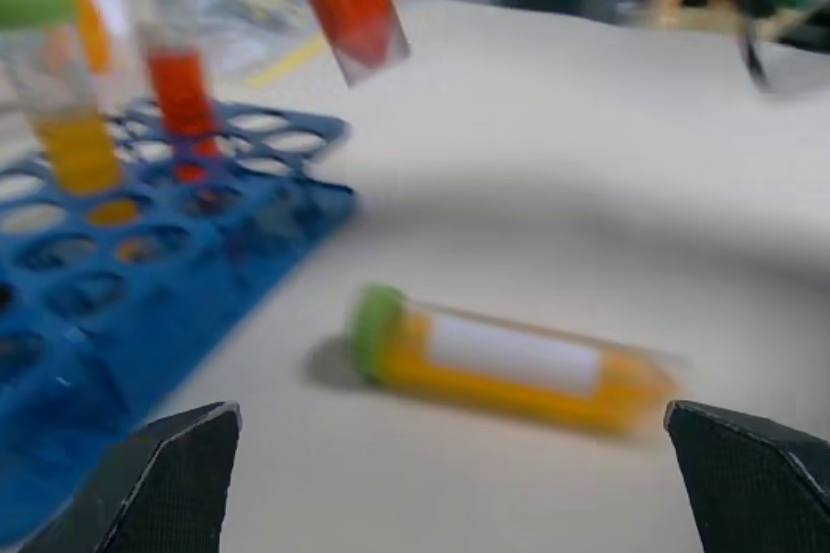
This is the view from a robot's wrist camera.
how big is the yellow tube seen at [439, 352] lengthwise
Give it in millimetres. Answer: Estimated 108 mm.
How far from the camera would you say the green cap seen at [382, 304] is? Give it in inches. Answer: Roughly 8.6 in from the viewpoint.
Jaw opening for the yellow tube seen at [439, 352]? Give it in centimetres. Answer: That'd be about 3.1 cm.
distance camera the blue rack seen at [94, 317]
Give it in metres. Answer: Around 0.197 m.
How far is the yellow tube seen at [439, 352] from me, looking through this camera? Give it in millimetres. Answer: 213 mm.
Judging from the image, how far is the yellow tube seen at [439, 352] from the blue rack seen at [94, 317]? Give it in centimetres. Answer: About 11.3 cm.
